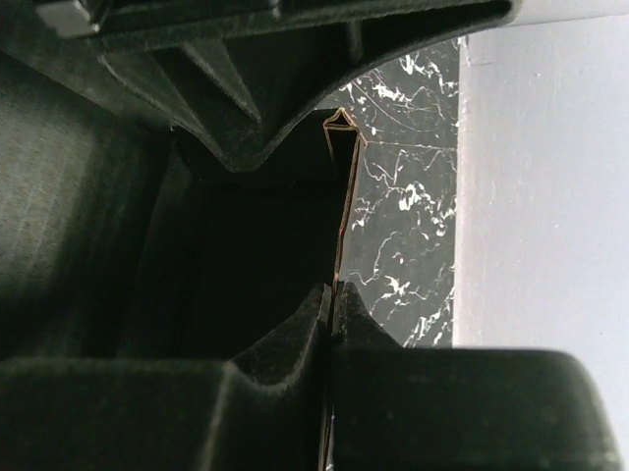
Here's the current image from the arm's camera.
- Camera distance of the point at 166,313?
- The camera is 19.0 centimeters from the point at 166,313.
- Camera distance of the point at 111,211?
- The camera is 16.9 centimeters from the point at 111,211.
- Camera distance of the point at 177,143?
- The camera is 19.0 centimeters from the point at 177,143.
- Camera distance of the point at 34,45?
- The camera is 14.4 centimeters from the point at 34,45.
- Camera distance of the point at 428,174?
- The camera is 46.7 centimeters from the point at 428,174.
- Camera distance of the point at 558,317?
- The camera is 53.9 centimeters from the point at 558,317.
